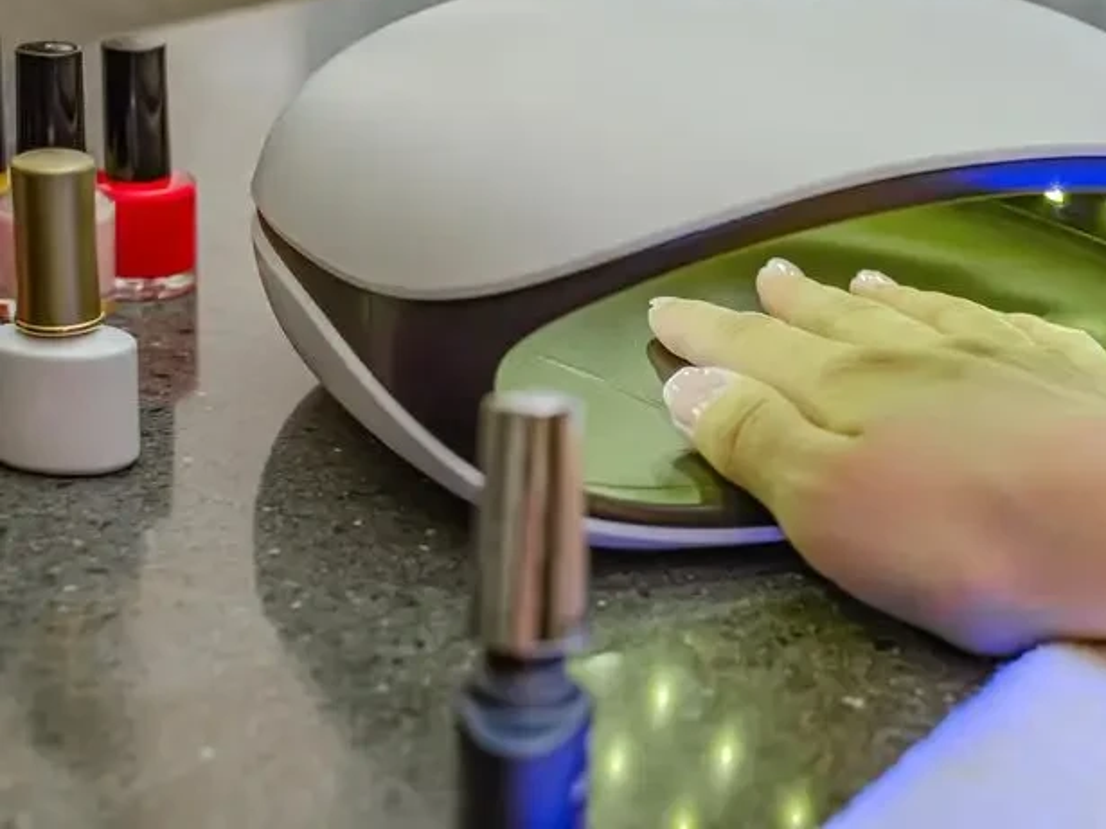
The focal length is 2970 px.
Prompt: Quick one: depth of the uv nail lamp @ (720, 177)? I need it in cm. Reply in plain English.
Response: The uv nail lamp @ (720, 177) appears at a camera distance of 60.3 centimetres.

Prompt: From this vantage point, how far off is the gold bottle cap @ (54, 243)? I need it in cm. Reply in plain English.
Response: By my estimate, the gold bottle cap @ (54, 243) is 60.8 centimetres from the camera.

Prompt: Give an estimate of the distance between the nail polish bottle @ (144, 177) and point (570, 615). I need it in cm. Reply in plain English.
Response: The segment joining the nail polish bottle @ (144, 177) and point (570, 615) has a length of 28.4 centimetres.

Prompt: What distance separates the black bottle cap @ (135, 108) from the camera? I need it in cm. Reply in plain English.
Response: The estimated depth of the black bottle cap @ (135, 108) from the camera is 72.0 centimetres.

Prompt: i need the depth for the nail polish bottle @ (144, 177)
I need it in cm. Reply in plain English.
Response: The distance between the lens and the nail polish bottle @ (144, 177) is 72.2 centimetres.

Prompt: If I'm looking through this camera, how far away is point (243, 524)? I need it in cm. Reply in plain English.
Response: The camera's distance to point (243, 524) comes out to 61.3 centimetres.

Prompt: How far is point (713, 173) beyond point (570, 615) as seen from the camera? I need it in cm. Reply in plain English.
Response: Along the optical axis, point (713, 173) lies beyond point (570, 615) by 12.4 centimetres.

